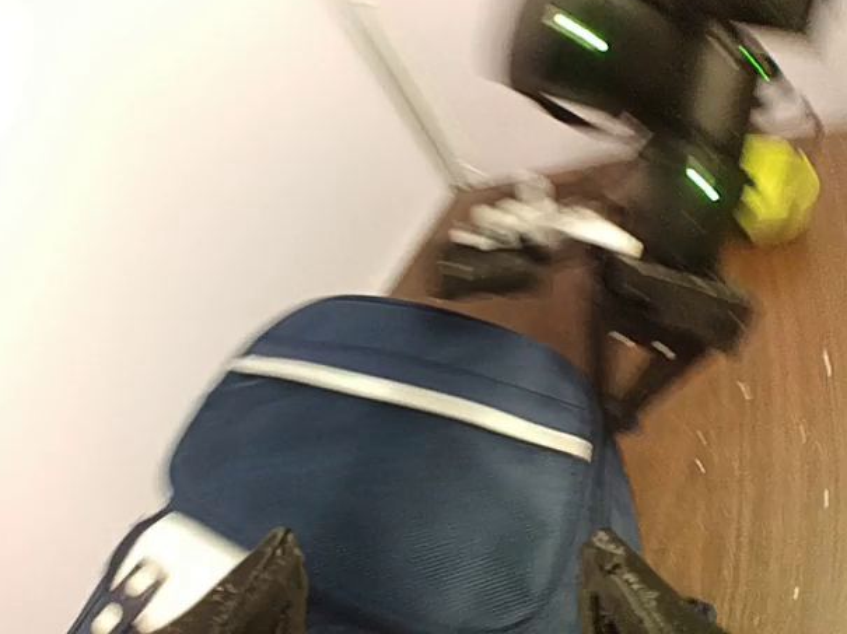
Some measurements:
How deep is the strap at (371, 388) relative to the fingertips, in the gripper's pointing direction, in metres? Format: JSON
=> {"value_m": 0.134}
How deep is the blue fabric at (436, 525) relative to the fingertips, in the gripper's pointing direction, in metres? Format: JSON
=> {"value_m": 0.071}
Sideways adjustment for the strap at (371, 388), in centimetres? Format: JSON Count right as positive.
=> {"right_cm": -3.6}
